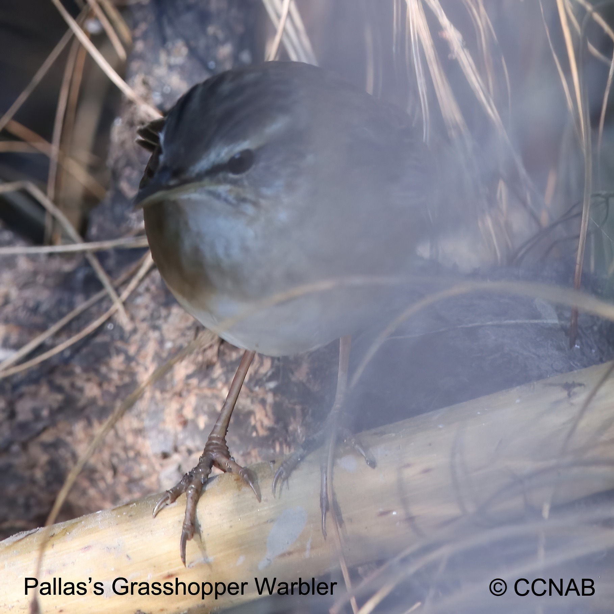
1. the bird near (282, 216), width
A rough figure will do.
5 centimetres
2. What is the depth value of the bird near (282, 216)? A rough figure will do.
13 centimetres
